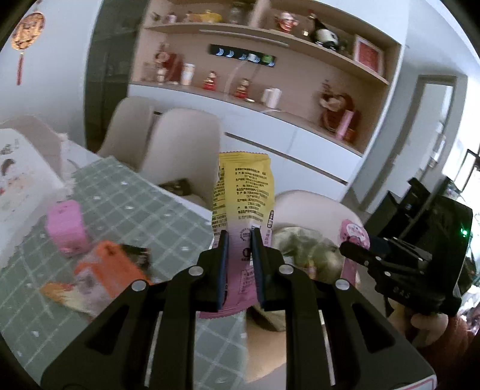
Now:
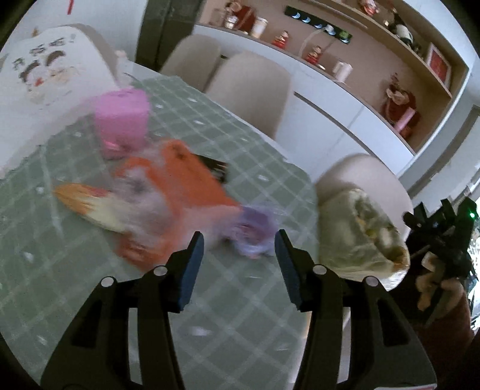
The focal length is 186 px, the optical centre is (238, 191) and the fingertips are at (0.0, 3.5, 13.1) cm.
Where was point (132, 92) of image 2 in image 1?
[67, 206]
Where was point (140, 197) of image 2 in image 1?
[91, 289]
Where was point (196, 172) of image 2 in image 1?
[124, 264]
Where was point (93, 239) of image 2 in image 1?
[72, 318]
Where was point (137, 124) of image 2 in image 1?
[78, 233]
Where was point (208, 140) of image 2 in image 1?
[137, 225]
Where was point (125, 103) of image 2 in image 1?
[64, 219]
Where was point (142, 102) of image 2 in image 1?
[76, 216]
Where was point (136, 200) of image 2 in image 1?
[89, 292]
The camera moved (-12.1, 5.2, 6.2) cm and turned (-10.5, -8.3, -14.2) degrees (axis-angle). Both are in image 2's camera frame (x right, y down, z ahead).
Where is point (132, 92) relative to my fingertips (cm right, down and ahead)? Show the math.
Same point in image 1: (67, 206)
Lens distortion: too large to triangulate
Depth by eye ≈ 21.0 cm
Right of the camera ≈ -15.6 cm
Down from the camera ≈ -14.4 cm
Offset = (right, down, depth) - fingertips = (-15.6, -14.4, 21.0) - (0.0, 3.5, 13.1) = (-15.6, -17.9, 7.9) cm
Between the fingers? no
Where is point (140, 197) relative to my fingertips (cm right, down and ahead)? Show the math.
Same point in image 1: (91, 289)
Lens distortion: too large to triangulate
Depth by eye ≈ 18.0 cm
Right of the camera ≈ -10.6 cm
Down from the camera ≈ 0.7 cm
Offset = (right, down, depth) - fingertips = (-10.6, 0.7, 18.0) - (0.0, 3.5, 13.1) = (-10.6, -2.8, 4.9) cm
Between the fingers? no
